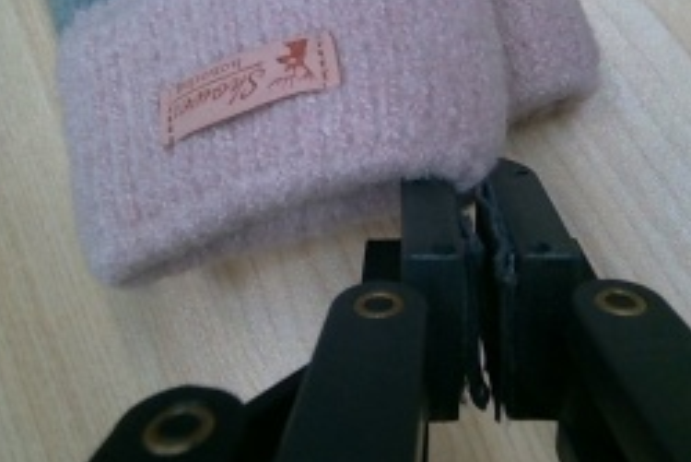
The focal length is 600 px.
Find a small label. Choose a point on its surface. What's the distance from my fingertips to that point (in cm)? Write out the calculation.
Where the fingertips would meet: at (461, 198), depth ≈ 11.2 cm
Small label: at (275, 73), depth ≈ 11.4 cm
Ahead = object depth - fingertip depth = 11.4 - 11.2 = 0.2 cm
Right of the fingertips ≈ -3.5 cm
Down from the fingertips ≈ -2.4 cm
Straight-line distance = √(ahead² + right² + down²) = √(0.2² + (-3.5)² + (-2.4)²) = 4.2 cm
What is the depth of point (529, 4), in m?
0.123
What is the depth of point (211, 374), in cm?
12.3
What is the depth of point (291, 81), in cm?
11.3
